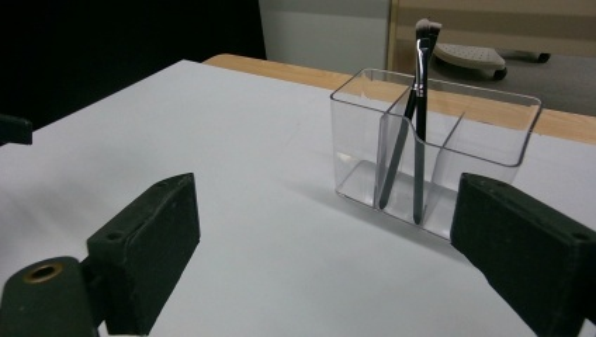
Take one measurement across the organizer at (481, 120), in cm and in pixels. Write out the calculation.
Actual size ≈ 12.5 cm
Opposite edges: (333, 140), (515, 172)
Size in the image = √((515 − 333)² + (172 − 140)²) = 185 px
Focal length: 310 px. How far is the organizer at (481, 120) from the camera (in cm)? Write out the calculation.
Distance from the camera = focal length × actual size ÷ size in the image = 310 × 12.5 ÷ 185 = 20.9 cm
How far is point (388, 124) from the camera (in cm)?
20.8
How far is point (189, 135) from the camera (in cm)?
40.0
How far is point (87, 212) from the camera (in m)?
0.308
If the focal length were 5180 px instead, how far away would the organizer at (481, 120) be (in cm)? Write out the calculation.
Distance from the camera = focal length × actual size ÷ size in the image = 5180 × 12.5 ÷ 185 = 350.0 cm
